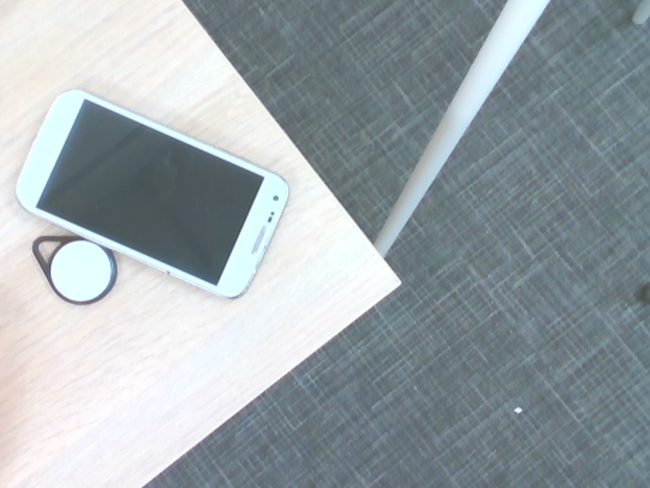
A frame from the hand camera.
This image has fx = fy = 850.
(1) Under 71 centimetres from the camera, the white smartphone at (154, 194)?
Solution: Yep.
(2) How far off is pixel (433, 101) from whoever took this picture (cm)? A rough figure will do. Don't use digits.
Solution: One hundred sixteen centimetres.
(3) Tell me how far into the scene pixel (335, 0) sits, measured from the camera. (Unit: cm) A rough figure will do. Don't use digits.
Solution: One hundred sixteen centimetres.
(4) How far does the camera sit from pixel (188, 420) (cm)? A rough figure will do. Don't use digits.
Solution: Forty-four centimetres.
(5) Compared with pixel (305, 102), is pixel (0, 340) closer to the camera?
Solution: Yep.
